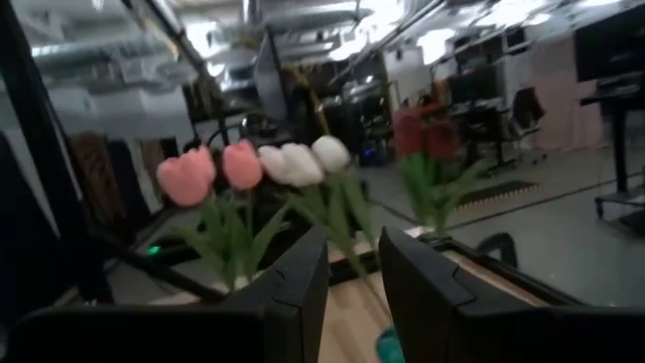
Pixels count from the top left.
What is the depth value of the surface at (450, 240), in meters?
0.751m
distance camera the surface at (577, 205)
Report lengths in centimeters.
285.6cm
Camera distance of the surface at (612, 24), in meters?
2.232m
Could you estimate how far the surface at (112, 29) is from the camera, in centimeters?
421.5cm
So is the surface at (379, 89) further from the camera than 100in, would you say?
yes
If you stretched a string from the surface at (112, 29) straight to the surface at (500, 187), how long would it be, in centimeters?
527.3cm
